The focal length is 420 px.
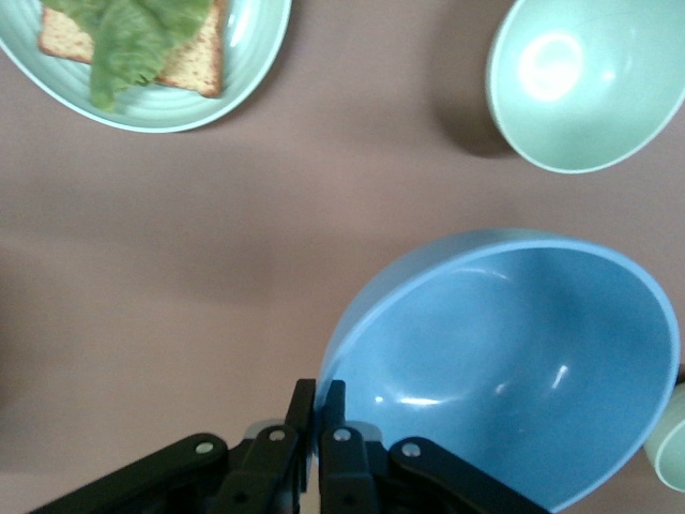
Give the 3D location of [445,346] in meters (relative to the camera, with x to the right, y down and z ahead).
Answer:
(0.046, 0.039, 0.190)

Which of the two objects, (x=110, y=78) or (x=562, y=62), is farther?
(x=562, y=62)

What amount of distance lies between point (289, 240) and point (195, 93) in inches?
5.24

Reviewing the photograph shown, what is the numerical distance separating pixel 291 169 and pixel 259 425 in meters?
0.242

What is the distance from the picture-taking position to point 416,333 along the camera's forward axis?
186 millimetres

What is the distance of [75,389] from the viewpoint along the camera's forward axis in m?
0.408

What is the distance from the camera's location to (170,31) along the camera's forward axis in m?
0.257

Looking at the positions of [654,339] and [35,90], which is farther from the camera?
[35,90]

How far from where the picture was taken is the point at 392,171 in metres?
0.337

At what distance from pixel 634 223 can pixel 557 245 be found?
315 mm

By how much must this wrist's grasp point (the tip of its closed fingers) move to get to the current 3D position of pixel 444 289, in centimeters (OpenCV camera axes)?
(5.3, -5.0, 1.3)

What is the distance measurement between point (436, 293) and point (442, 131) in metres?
0.193

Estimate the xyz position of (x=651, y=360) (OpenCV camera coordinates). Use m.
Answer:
(0.110, 0.035, 0.148)

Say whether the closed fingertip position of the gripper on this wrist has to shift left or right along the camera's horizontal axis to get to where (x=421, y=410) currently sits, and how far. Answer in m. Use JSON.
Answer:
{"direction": "right", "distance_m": 0.046}

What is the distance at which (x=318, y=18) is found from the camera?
11.43 inches

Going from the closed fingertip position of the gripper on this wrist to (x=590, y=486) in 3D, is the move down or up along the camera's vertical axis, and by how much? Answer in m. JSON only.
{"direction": "down", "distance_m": 0.026}

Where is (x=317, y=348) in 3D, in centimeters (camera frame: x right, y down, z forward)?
(-2.8, 8.4, 40.1)

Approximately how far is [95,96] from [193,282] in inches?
6.33

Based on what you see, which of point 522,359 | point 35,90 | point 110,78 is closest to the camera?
point 522,359

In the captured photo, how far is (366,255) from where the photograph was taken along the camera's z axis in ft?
1.200

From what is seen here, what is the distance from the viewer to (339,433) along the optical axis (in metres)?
0.119

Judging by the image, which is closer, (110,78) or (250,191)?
(110,78)

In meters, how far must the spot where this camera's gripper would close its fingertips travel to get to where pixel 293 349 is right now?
0.241

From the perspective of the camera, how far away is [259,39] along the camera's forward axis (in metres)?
0.280

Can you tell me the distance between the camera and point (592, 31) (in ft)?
0.955

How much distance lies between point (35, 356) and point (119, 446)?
130 mm

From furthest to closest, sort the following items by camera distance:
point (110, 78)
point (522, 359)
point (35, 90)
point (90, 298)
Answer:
point (90, 298) > point (35, 90) > point (110, 78) > point (522, 359)
